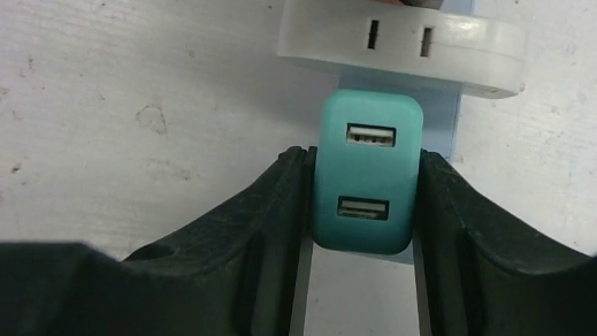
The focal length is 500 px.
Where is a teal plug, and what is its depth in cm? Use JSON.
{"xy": [367, 157], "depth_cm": 12.6}
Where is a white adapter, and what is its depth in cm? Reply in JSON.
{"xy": [414, 46], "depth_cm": 13.1}
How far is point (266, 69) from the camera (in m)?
0.200
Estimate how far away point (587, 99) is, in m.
0.235
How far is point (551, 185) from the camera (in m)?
0.227
